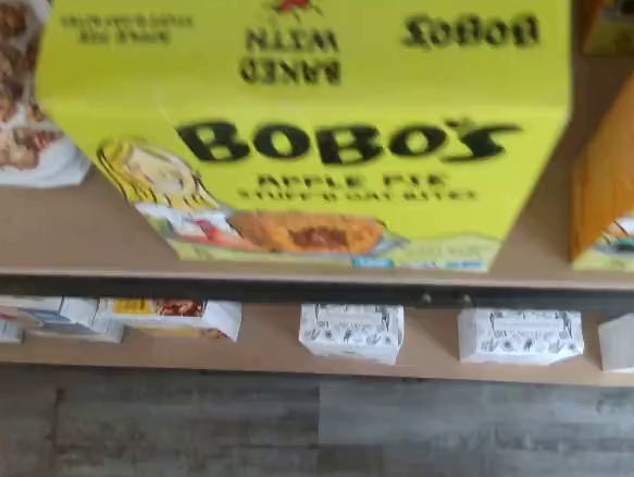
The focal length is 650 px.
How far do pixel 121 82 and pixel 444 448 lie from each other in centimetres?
90.4

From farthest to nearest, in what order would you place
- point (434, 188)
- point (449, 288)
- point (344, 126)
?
point (449, 288), point (434, 188), point (344, 126)

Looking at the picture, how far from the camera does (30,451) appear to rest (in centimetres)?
105.2

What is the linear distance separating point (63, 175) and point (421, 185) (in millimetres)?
205

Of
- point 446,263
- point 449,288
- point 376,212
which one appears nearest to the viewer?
point 376,212

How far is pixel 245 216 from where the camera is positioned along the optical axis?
0.267m

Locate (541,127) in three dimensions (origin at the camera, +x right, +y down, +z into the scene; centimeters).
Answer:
(6.4, -3.2, 19.0)

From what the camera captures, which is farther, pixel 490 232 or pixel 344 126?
pixel 490 232

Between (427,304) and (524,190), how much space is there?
139mm

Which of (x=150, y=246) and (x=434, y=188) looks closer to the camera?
(x=434, y=188)

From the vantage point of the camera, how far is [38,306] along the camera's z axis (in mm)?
820

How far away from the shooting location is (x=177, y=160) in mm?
223

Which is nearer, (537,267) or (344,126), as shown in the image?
(344,126)

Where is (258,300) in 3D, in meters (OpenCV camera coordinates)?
(-0.035, 0.036, 0.384)

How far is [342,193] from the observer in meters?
0.239

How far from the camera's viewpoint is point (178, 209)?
0.269m

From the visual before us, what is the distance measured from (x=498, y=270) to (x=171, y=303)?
554mm

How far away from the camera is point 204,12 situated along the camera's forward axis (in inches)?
7.72

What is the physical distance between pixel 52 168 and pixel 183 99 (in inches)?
6.82

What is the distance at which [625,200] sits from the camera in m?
0.242

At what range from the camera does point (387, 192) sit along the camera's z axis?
0.773 feet

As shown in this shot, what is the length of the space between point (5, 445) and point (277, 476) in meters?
0.445

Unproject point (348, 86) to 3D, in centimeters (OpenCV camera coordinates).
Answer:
(0.9, -4.3, 18.7)
